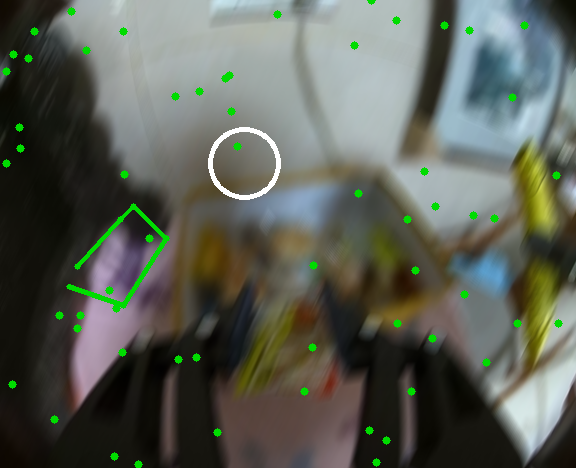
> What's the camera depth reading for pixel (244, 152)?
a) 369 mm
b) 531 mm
a
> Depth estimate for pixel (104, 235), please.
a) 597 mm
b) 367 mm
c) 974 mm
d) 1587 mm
b
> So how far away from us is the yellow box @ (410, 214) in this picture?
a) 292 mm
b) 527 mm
a
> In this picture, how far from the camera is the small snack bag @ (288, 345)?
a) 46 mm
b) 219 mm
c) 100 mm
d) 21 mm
c
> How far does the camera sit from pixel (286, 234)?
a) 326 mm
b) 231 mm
a
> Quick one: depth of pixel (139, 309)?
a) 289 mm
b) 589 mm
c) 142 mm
a
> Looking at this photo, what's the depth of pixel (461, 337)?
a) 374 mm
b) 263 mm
b
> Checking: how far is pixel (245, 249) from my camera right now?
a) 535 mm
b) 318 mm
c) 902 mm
b
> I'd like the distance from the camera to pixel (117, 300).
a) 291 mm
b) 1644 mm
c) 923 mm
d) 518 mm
a
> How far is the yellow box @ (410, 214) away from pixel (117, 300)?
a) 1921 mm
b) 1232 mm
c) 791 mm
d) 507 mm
d
